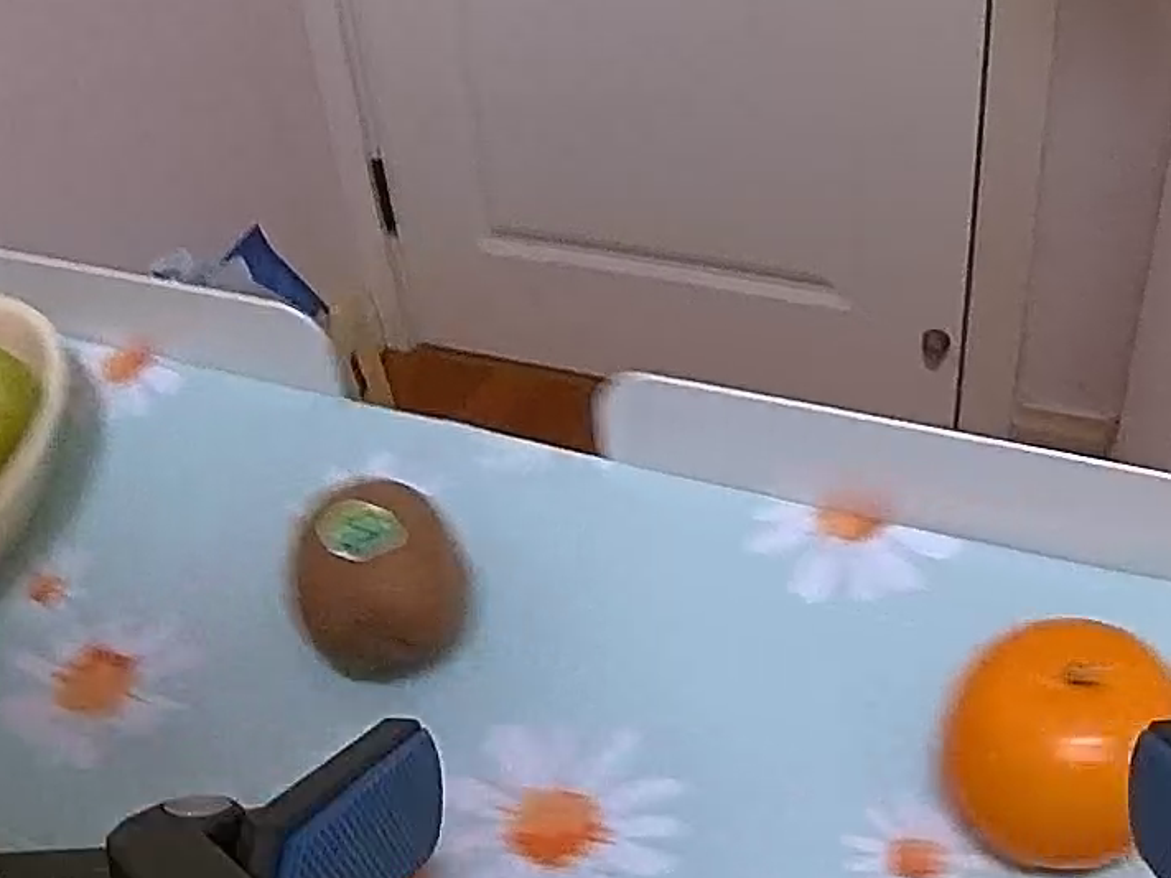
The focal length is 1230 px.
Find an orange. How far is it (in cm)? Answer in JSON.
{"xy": [1048, 715], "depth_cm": 26.5}
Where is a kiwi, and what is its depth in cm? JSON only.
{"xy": [379, 567], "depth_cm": 31.6}
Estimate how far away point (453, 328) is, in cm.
166.7
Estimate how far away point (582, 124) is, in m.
1.372
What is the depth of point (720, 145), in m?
1.332
